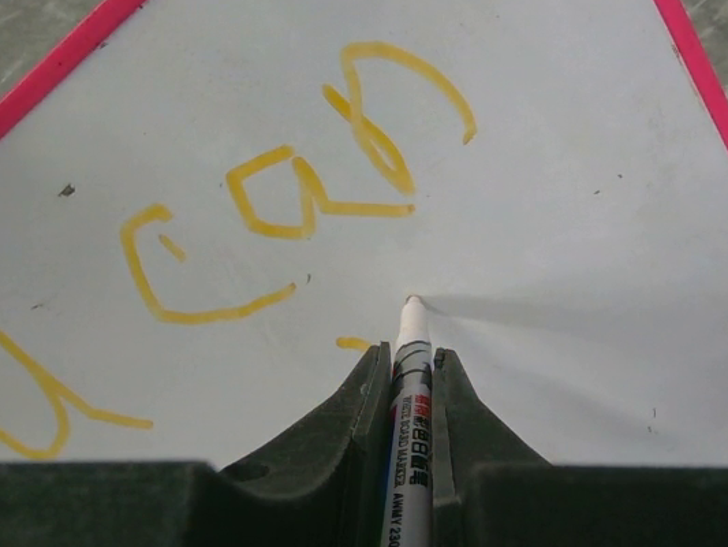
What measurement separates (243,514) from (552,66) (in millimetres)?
150

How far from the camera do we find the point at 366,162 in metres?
0.170

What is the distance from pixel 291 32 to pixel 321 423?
0.105 metres

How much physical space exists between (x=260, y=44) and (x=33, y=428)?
142 mm

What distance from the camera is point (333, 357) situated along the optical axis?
0.196 meters

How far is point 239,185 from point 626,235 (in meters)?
0.119

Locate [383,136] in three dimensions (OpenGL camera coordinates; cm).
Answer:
(0.6, 3.8, -16.7)

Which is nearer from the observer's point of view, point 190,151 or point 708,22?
point 190,151

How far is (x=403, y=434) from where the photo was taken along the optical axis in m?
0.108

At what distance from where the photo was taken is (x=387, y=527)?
8.9cm

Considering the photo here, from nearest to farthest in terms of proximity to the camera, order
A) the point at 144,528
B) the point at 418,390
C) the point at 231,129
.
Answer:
the point at 144,528
the point at 418,390
the point at 231,129

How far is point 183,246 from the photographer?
17.9 cm

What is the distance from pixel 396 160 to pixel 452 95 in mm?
24

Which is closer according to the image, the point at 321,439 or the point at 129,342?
the point at 321,439

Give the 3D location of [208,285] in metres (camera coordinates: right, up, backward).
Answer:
(-0.046, -0.004, -0.184)

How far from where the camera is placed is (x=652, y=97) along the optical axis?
163mm

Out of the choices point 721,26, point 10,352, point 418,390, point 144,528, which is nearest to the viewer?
point 144,528

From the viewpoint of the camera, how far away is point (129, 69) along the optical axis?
0.159 meters

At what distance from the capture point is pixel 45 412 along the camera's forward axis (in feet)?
0.656

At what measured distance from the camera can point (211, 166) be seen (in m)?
0.169

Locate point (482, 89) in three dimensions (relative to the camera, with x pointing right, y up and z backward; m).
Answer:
(0.033, 0.051, -0.162)

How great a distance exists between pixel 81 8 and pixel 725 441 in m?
0.488

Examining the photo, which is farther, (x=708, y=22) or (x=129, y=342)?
(x=708, y=22)
